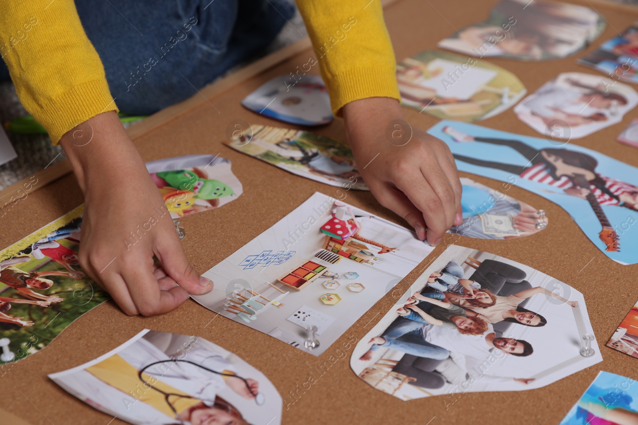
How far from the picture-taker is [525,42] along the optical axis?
105 centimetres

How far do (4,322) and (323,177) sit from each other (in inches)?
15.8

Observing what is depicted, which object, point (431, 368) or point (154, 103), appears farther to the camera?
point (154, 103)

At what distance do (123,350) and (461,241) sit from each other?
0.38 m

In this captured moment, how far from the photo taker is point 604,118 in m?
0.85

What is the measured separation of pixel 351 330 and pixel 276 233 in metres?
0.17

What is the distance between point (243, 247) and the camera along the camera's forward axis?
62cm

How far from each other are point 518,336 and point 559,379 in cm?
5

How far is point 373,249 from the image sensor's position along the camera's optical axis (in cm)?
61

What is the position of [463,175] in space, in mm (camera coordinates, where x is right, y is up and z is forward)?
(198, 51, 740)

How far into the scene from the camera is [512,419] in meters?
0.45

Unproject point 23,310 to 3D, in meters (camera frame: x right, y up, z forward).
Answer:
(-0.30, -0.10, 0.54)

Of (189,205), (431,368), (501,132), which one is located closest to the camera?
(431,368)

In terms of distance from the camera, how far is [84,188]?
0.55m

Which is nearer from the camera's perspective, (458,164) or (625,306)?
(625,306)

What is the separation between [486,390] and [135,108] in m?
0.71

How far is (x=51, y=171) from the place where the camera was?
729 millimetres

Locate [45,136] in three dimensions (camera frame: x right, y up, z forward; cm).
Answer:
(-46, 13, 91)

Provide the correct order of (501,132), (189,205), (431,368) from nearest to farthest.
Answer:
1. (431,368)
2. (189,205)
3. (501,132)

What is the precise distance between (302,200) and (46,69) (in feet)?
1.06

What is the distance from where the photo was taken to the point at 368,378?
0.48m

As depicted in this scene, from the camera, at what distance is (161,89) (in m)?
0.88

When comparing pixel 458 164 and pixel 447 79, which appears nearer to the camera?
pixel 458 164
